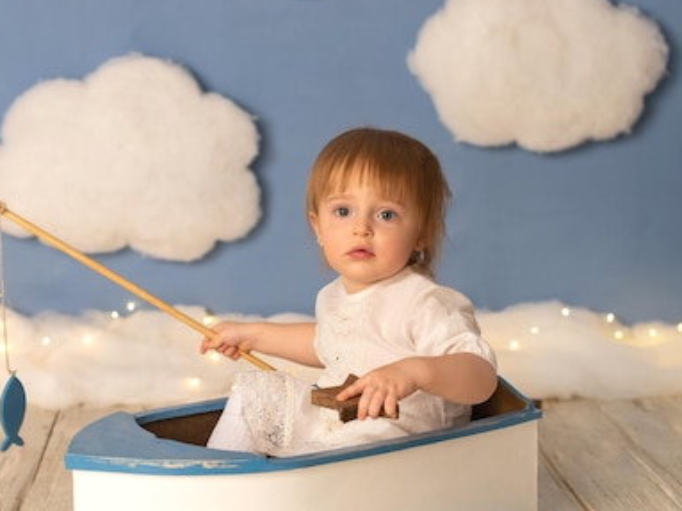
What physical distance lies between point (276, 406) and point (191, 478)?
228 mm

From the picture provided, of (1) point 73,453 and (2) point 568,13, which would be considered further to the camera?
(2) point 568,13

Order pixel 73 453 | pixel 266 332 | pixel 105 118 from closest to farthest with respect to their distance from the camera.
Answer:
1. pixel 73 453
2. pixel 266 332
3. pixel 105 118

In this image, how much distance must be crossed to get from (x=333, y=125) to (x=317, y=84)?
0.07 metres

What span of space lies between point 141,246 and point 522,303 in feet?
2.03

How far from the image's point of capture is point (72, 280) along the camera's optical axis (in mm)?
2375

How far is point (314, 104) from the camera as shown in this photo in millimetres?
2372

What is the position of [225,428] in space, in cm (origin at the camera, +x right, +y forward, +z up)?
(-13, 169, -20)

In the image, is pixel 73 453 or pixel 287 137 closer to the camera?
pixel 73 453

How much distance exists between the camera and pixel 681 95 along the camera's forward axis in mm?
2409

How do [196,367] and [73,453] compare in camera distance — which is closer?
[73,453]

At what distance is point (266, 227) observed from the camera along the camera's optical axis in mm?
2387

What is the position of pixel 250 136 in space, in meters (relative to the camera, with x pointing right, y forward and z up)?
(-0.14, 2.34, 0.19)

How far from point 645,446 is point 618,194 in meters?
0.48

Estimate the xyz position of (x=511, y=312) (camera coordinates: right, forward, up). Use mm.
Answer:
(275, 2412, -92)

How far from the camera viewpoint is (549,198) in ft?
7.91

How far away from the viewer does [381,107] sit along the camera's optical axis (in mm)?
2378

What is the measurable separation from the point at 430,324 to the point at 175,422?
317 mm

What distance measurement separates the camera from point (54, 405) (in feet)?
7.53

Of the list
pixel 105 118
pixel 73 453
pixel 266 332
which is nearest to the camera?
pixel 73 453

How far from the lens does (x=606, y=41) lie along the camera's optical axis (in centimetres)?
235

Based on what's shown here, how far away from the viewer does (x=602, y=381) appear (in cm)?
236

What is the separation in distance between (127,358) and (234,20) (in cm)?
56
